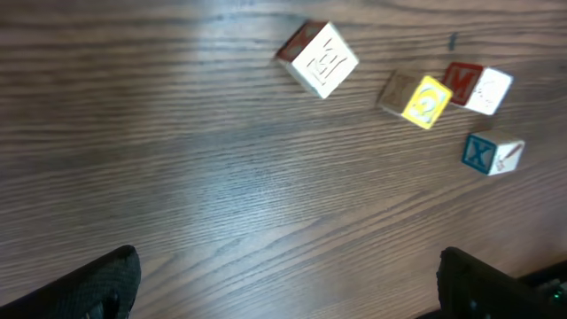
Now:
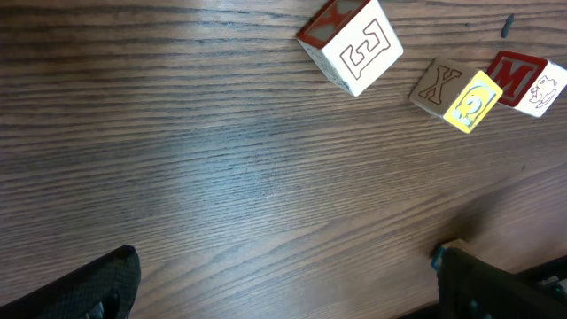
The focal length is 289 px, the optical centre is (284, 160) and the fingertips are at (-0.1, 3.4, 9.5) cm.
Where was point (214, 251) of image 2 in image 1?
[217, 244]
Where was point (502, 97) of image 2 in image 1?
[455, 99]
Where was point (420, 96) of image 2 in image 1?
[385, 100]
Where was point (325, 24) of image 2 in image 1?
[296, 45]
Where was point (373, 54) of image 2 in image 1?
[333, 65]
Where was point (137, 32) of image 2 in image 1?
[154, 58]
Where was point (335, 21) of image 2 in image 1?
[302, 42]
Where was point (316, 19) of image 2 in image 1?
[290, 43]
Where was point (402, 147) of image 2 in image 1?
[377, 147]
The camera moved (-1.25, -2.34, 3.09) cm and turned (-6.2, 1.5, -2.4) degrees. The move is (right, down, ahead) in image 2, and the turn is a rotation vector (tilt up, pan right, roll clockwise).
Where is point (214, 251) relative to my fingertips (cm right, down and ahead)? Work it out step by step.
Same point in image 1: (217, 244)
Lens distortion: small
Without the rotation = (217, 244) rotated by (6.2, -1.5, 2.4) degrees = (208, 208)
Shift in y = 208 - 251 = -43 px
Pixels from centre = 208 - 160 = 48 px
Depth = (focal length * move down - pixels from centre * move ahead) / shift = (289 * (-2.34) - 48 * 3.09) / (-43) = (-676.26 - 148.32) / (-43) = -824.58 / (-43) = 19.2 cm
Right of the camera = (x - centre x) * depth / focal length = (214 - 284) * 19.2 / 289 = -4.7 cm
Down from the camera = (y - centre y) * depth / focal length = (251 - 160) * 19.2 / 289 = 6.0 cm
Offset = (right, down, depth) - fingertips = (-4.7, 6.0, 19.2) - (-0.1, 3.4, 9.5) = (-4.6, 2.6, 9.7) cm
Between the fingers? no
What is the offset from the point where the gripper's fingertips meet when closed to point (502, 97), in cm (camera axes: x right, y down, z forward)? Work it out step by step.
Same point in image 1: (455, 99)
Lens distortion: small
Without the rotation = (455, 99) rotated by (6.2, -1.5, 2.4) degrees = (453, 74)
Shift in x = 453 - 502 = -49 px
Pixels from centre = 453 - 284 = 169 px
Depth = (focal length * move right - pixels from centre * move ahead) / shift = (289 * (-1.25) - 169 * 3.09) / (-49) = (-361.25 - 522.21) / (-49) = -883.46 / (-49) = 18.0 cm
Right of the camera ~ 13.8 cm
Down from the camera ~ -3.9 cm
Offset = (right, down, depth) - fingertips = (13.8, -3.9, 18.0) - (-0.1, 3.4, 9.5) = (13.9, -7.3, 8.5) cm
Between the fingers? no
